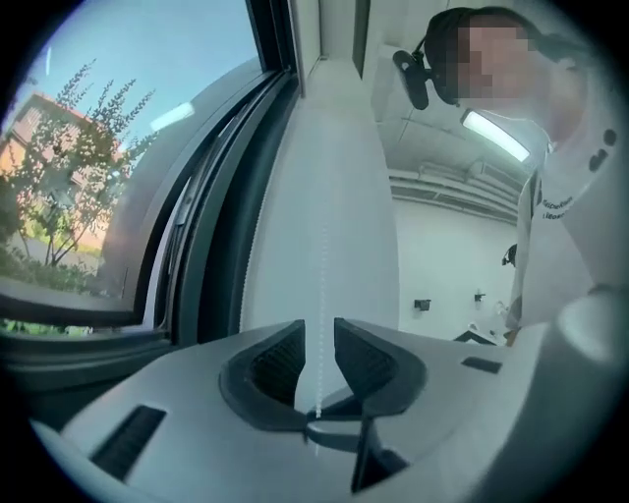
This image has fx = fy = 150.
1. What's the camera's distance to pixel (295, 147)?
27.6 cm
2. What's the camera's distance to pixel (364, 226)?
22.1 cm
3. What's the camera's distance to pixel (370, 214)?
22.5 cm
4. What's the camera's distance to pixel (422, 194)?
173.5 cm
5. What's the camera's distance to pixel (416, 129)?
114.8 cm
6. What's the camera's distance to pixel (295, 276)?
21.0 cm
